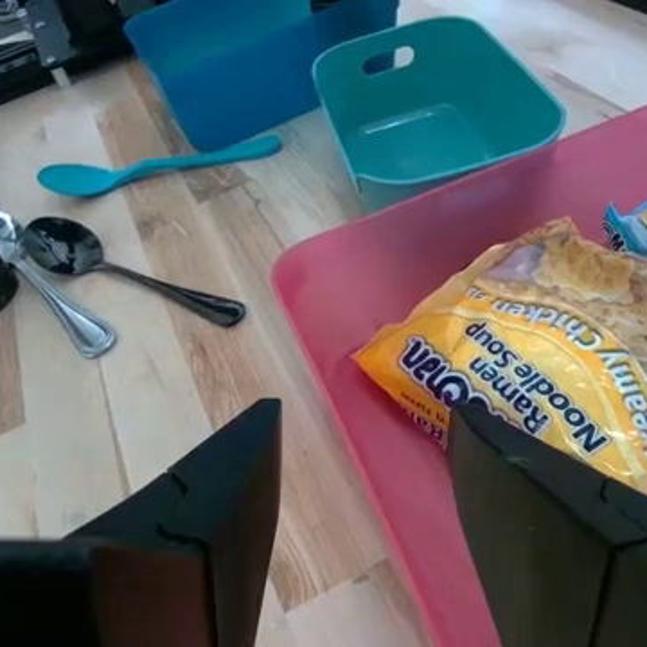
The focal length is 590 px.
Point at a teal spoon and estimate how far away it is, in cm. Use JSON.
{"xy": [79, 180], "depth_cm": 42.3}
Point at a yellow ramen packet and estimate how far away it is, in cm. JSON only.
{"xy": [574, 338], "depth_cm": 21.2}
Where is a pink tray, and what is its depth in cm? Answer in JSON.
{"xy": [354, 277], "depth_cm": 26.0}
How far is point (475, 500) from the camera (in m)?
0.090
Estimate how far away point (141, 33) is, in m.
0.456
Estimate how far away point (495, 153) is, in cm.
35.3
